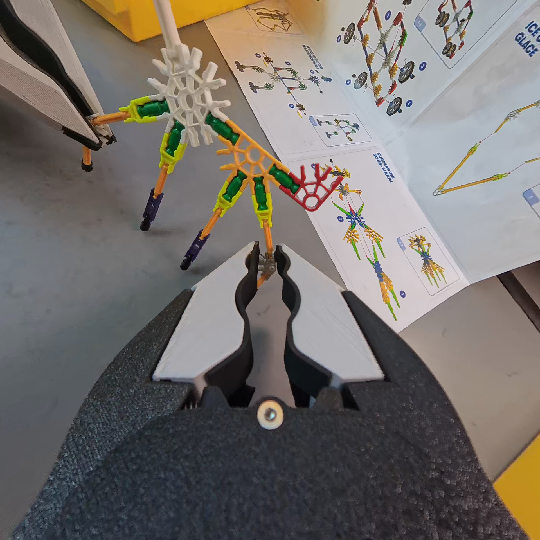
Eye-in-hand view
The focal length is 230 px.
What is the distance between the spot at column 465, row 211 and the white snowflake connector seen at column 187, row 99, measured point to point? -> about 27.3 cm
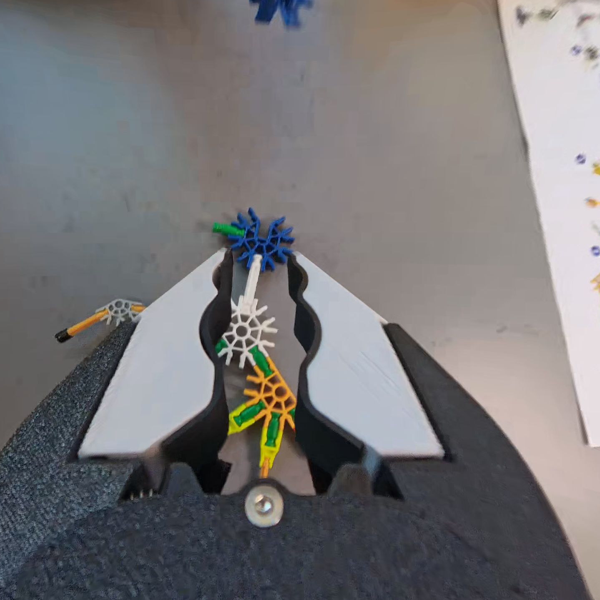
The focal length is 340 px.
What is the distance between the blue snowflake connector seen at column 259, row 242 and the yellow rod seen at column 85, row 324, measured point to point? -> about 9.9 cm
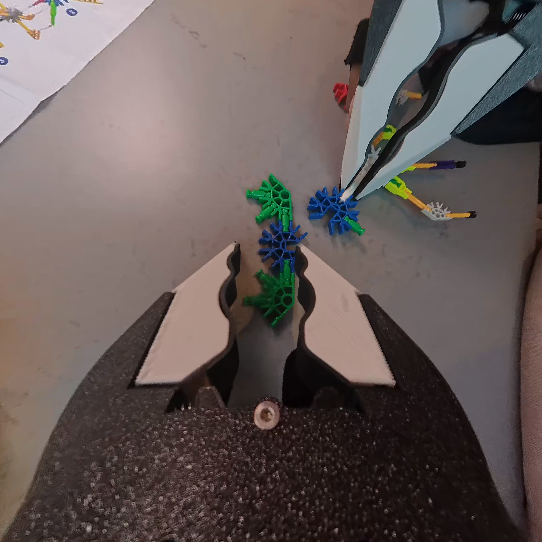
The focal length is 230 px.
What is the distance between the green connector seen at column 278, row 299 and the blue connector seen at column 281, row 243, measured point to point? -> about 3.8 cm
